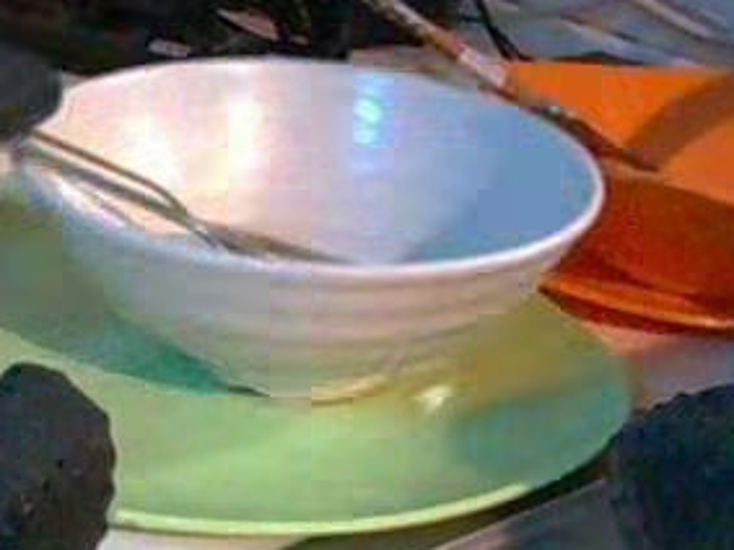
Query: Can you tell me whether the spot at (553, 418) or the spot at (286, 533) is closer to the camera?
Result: the spot at (286, 533)
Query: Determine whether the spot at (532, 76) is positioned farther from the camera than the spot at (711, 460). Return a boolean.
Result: true
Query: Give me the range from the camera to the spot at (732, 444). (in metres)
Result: 0.086 meters
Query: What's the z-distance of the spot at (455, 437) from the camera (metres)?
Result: 0.273 meters
